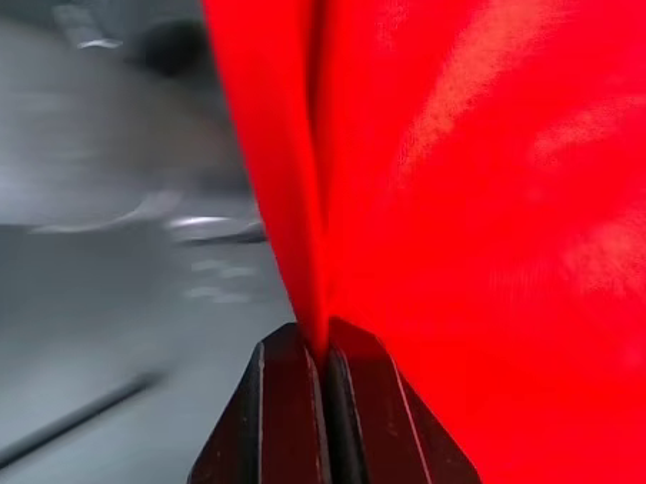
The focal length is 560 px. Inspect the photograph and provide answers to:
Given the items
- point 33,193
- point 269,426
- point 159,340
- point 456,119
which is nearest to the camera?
point 269,426

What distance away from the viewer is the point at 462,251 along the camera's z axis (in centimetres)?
10.7

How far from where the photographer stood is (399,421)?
0.068m

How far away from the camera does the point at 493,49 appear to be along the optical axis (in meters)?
0.100

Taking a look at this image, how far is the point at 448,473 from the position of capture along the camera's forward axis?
6.3 cm

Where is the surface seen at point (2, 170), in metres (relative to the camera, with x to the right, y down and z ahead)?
(-0.136, -0.031, 0.229)

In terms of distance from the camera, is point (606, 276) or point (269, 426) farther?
point (606, 276)

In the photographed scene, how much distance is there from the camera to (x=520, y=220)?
0.108 m

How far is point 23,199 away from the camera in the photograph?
0.801 feet

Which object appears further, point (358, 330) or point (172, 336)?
point (172, 336)

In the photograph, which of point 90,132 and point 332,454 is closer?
point 332,454

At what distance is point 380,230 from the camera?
0.330ft

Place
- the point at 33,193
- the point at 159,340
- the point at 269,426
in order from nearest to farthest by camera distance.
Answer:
the point at 269,426 → the point at 33,193 → the point at 159,340

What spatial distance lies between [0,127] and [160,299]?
55.0 cm

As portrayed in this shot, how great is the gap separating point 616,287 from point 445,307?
0.111 feet

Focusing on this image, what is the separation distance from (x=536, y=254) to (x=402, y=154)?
0.112 ft

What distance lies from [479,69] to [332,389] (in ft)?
0.201

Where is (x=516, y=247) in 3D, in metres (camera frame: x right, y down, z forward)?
(0.037, 0.001, 0.109)

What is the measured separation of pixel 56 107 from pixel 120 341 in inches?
23.02

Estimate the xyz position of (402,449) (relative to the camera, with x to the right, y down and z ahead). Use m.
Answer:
(0.009, 0.024, 0.065)

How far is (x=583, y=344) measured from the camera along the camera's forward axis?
11.1 cm

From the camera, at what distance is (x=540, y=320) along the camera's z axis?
0.362 feet

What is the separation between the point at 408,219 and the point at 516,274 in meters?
0.025
